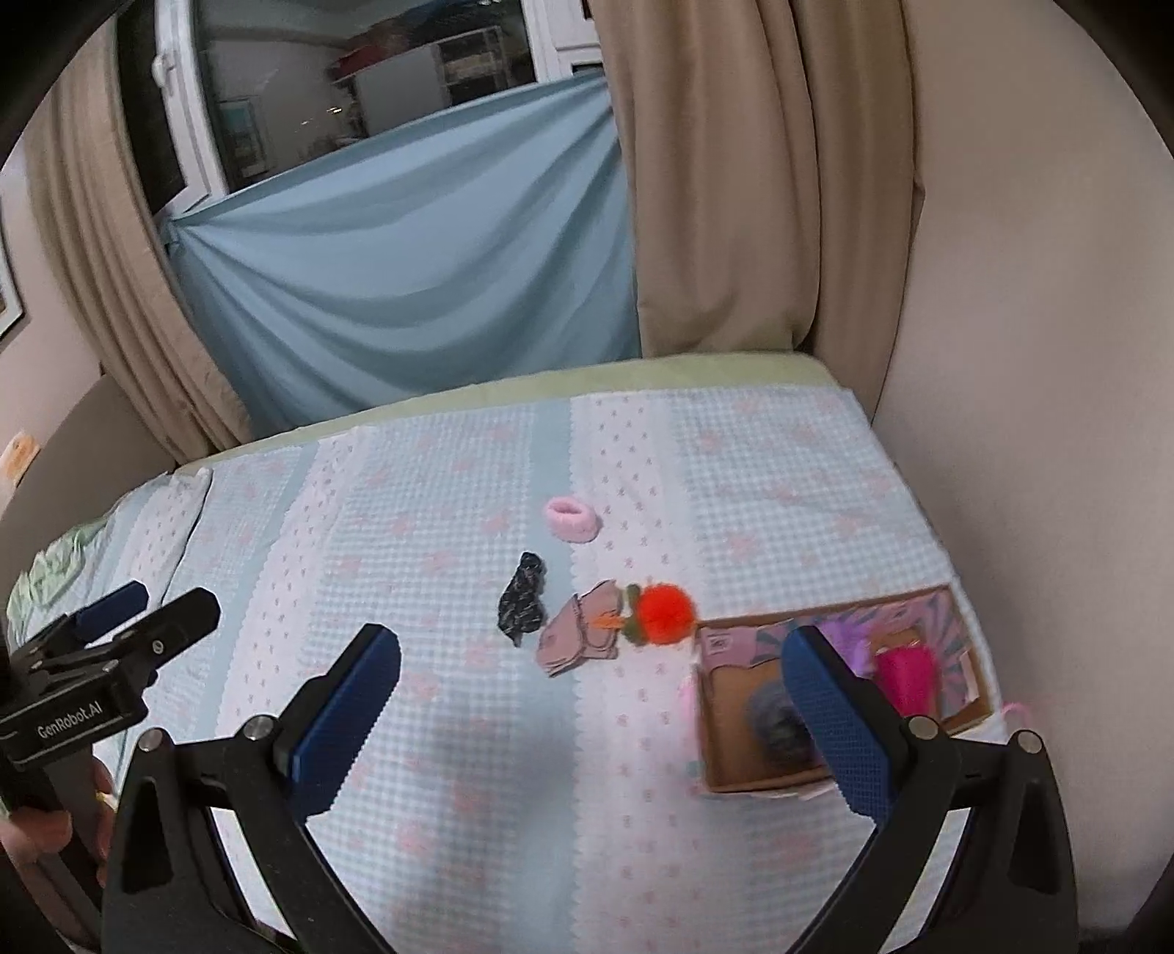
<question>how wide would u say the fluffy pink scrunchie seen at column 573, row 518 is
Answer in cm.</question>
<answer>Around 8.1 centimetres.</answer>
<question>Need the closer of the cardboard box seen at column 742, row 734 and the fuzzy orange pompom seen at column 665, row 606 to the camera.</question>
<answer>The cardboard box.</answer>
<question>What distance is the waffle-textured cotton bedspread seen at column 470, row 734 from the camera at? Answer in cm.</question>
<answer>Around 47.0 centimetres.</answer>
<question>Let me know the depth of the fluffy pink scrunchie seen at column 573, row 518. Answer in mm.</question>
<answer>Around 612 millimetres.</answer>
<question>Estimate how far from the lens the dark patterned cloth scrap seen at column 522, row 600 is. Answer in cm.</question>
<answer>Around 56.7 centimetres.</answer>
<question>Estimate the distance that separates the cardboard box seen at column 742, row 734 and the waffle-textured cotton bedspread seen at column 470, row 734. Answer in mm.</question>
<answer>Around 310 millimetres.</answer>
